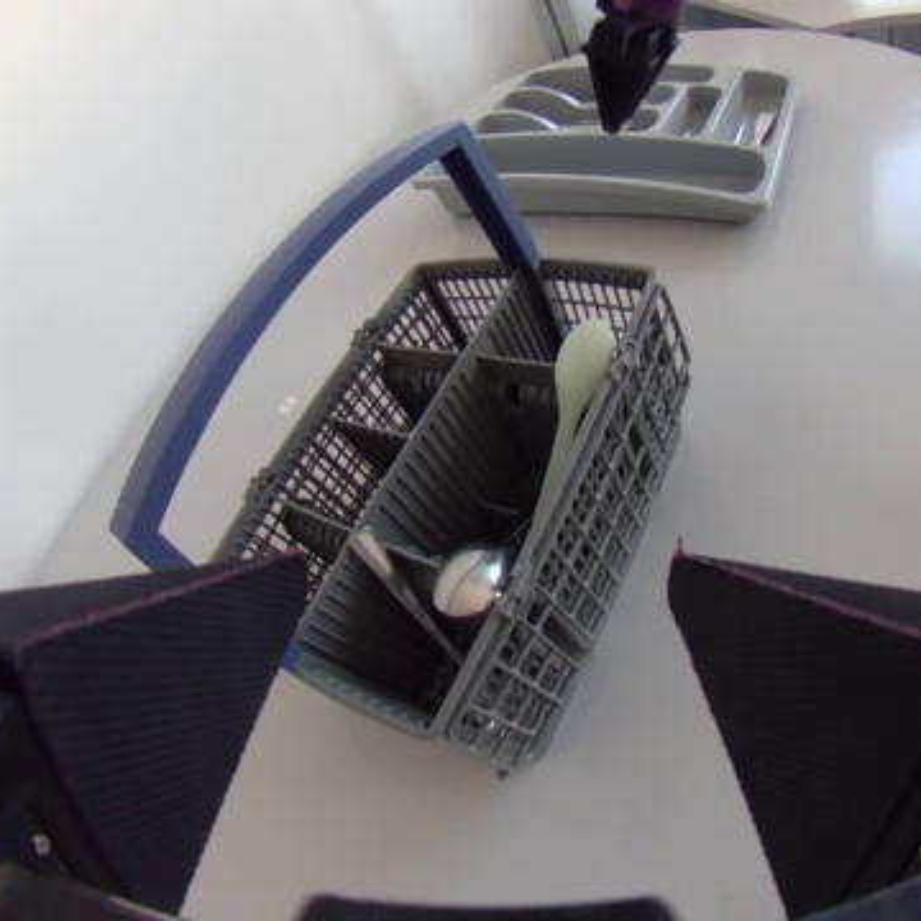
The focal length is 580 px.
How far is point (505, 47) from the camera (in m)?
1.068
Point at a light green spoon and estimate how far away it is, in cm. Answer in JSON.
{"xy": [582, 385], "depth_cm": 24.2}
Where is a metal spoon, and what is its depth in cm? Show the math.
Position in the image: (456, 576)
Edges: (469, 548), (469, 617)
Size in the image = 617 - 548 = 69 px
True size ≈ 2.6 cm
Distance from the camera = focal length * true size / size in the image = 580 * 2.6 / 69 = 21.9 cm
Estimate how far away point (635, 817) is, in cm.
21.5
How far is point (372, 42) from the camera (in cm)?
80.4
